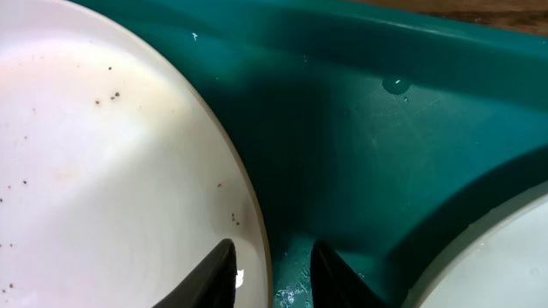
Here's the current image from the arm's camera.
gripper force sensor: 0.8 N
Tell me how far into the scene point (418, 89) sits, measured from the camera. 9.3 cm
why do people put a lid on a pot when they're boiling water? the lid keeps heat in so the water boils faster.
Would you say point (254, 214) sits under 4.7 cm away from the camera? No
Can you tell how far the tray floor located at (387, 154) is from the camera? 9.8 cm
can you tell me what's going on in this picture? a dark gripper is reaching down near the edge of a speckled white round dish on a wet teal surface, with another white round item at the right.
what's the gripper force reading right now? the gripper force sensor reads 0.8 N.
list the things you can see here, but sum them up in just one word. dishware
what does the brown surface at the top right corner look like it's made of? probably wood
